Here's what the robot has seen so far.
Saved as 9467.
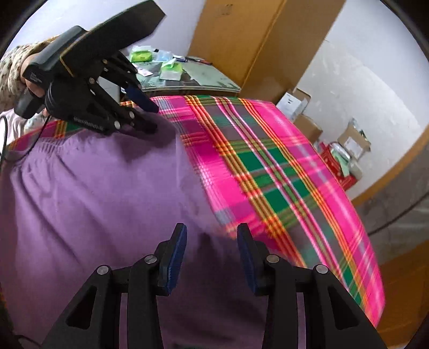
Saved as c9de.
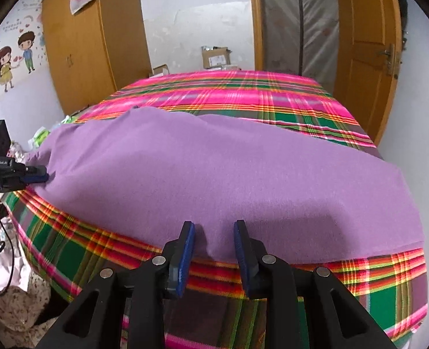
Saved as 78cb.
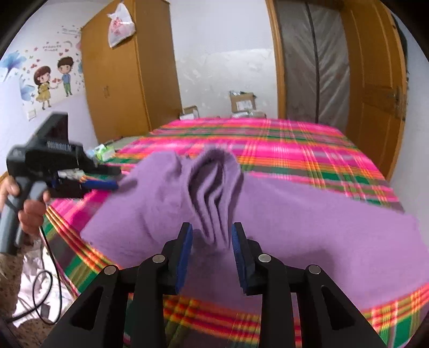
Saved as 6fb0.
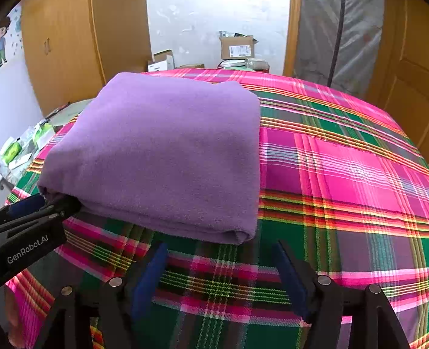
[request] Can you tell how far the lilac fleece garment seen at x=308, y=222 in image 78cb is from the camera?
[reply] 0.159 metres.
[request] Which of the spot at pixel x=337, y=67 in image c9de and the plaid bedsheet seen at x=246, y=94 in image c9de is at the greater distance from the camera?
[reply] The spot at pixel x=337, y=67 in image c9de.
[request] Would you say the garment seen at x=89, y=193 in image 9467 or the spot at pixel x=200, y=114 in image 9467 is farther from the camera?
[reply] The spot at pixel x=200, y=114 in image 9467.
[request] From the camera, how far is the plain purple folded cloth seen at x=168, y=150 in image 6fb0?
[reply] 0.134 metres.
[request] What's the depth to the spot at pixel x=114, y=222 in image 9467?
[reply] 0.146 metres.
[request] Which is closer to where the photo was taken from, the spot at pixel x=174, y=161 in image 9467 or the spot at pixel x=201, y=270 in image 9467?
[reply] The spot at pixel x=201, y=270 in image 9467.
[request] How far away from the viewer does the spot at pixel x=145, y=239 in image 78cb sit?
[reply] 0.162 metres.
